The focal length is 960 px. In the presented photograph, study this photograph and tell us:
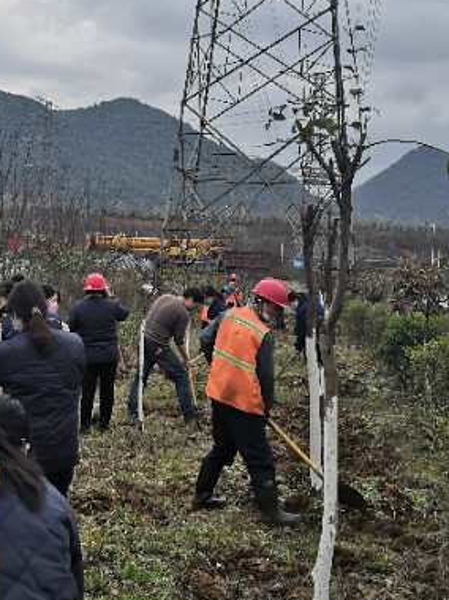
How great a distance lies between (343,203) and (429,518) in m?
3.88

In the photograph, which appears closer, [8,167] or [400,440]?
[400,440]

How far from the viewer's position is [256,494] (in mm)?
6670

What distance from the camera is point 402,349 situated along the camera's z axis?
42.1 ft

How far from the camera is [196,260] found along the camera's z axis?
61.1ft

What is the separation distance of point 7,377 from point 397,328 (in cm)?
864

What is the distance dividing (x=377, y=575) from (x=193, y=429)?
4.50 metres

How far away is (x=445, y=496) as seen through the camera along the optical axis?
5.38 metres

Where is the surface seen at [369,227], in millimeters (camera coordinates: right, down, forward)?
(11503, -5879, 78525)

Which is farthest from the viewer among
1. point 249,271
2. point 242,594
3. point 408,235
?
point 408,235

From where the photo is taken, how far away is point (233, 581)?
546 centimetres

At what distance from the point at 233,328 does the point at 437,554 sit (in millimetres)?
1856

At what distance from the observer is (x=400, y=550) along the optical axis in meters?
6.22

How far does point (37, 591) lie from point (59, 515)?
0.22 metres

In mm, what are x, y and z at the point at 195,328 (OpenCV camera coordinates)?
(-558, 528, 18144)

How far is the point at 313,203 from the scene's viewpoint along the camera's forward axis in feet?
13.1

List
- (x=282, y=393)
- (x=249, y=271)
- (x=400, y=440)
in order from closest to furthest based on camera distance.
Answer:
(x=400, y=440), (x=282, y=393), (x=249, y=271)

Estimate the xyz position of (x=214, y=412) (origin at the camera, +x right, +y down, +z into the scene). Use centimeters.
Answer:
(-8, 77, 675)

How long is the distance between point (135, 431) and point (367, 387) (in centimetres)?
451

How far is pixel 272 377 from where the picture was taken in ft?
21.3

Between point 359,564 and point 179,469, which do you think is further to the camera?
point 179,469

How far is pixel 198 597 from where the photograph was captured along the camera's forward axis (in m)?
5.24

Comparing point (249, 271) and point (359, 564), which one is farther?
point (249, 271)
